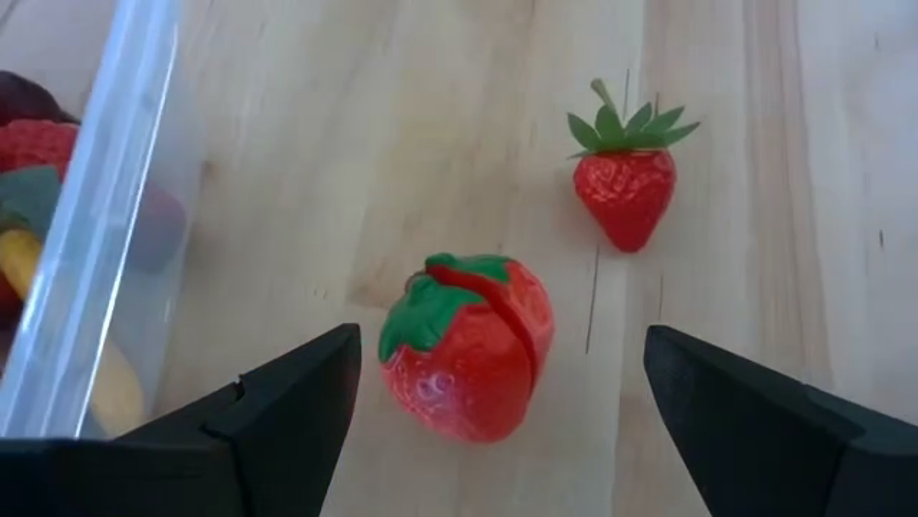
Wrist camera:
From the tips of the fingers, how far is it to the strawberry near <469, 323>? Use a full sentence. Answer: From the fingertips, the distance to the strawberry near <469, 323> comes to 1.1 centimeters.
